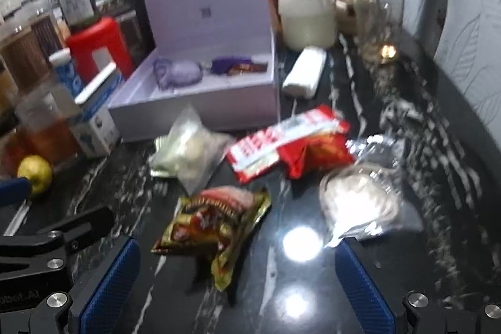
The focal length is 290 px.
- If the colourful snack packet near (323, 150) and the small yellow fruit near (32, 167) were packed into a tray keeping their left-to-right order from the photo, which end would the small yellow fruit near (32, 167) go in, left or right? Answer in JSON.
- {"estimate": "left"}
- Along the camera's left-right direction, which way would the small yellow fruit near (32, 167) have to move to get closer to the colourful snack packet near (323, 150): left or right? Answer in JSON.
- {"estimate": "right"}
- To drag the red bottle near (103, 35) away from the centre of the photo, which way should it be pulled, right or left? Answer in JSON.
- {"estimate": "left"}
- For the colourful snack packet near (323, 150) and the red bottle near (103, 35) to be equally far from the camera by moving only the colourful snack packet near (323, 150), should the colourful snack packet near (323, 150) go away from the camera or toward the camera? Answer in JSON.
- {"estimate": "away from the camera"}
